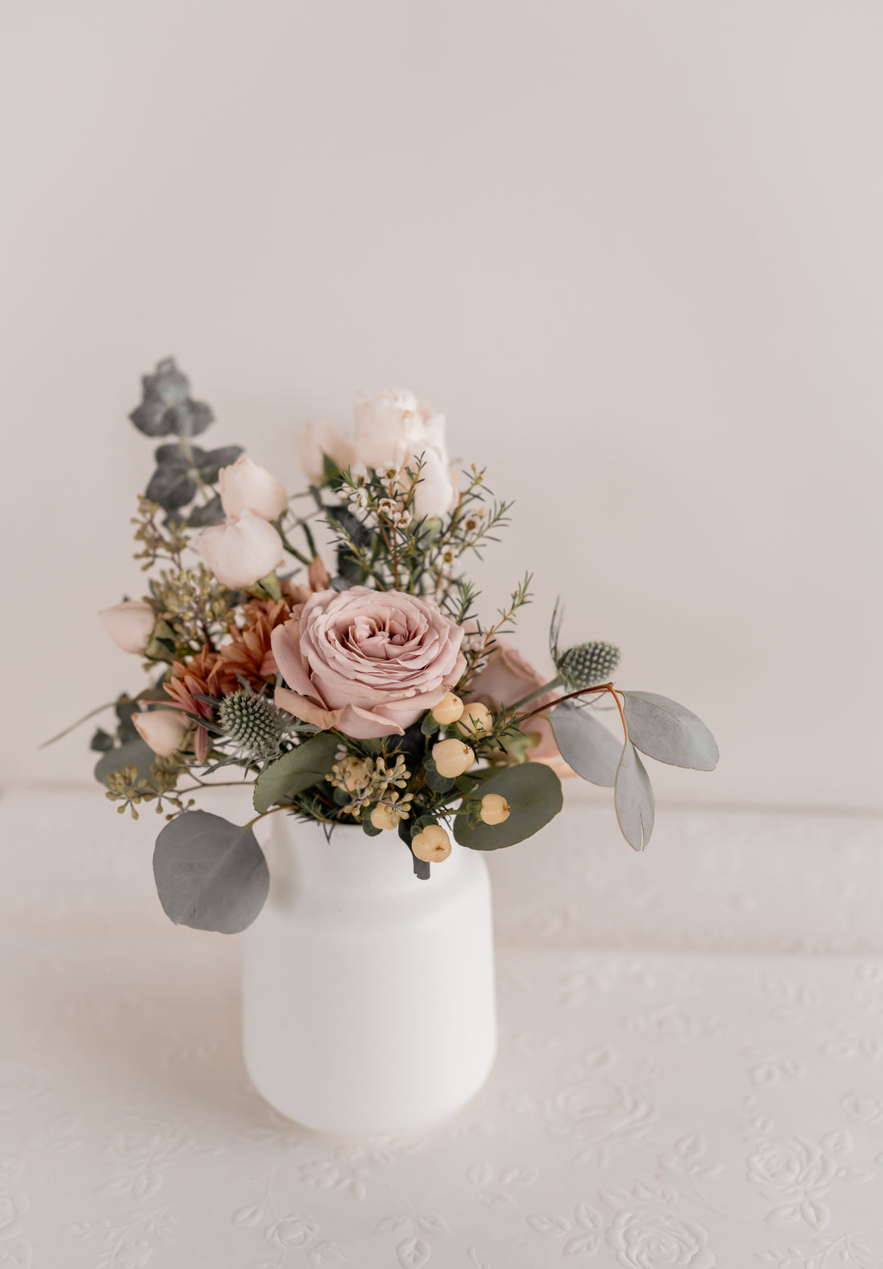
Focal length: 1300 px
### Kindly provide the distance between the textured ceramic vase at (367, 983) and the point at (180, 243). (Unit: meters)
0.340 m.

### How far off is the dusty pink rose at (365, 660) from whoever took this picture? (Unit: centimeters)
39.2 cm.

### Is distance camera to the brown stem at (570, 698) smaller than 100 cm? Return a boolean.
True

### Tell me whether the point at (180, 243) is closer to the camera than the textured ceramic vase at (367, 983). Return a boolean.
False

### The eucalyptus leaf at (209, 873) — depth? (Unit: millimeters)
428 mm.

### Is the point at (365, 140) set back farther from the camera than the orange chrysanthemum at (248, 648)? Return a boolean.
True

